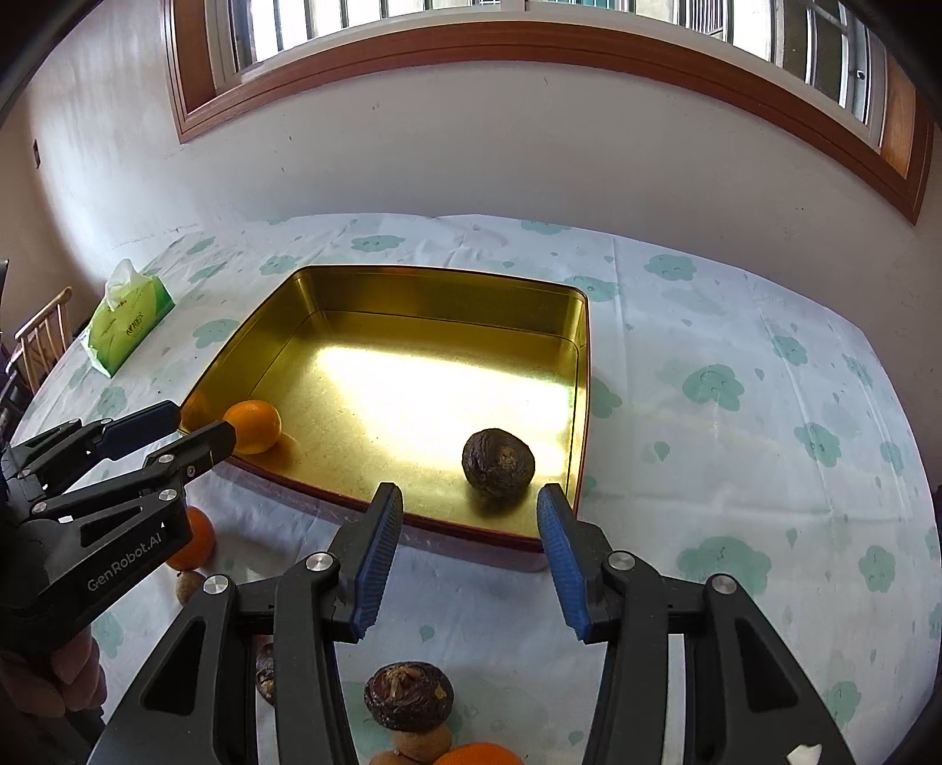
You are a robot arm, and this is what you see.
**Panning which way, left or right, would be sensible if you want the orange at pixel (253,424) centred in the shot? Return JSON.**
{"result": "left"}

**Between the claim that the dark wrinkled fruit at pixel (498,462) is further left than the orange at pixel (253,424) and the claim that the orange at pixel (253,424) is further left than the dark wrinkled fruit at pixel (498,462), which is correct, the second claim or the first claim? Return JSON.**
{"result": "the second claim"}

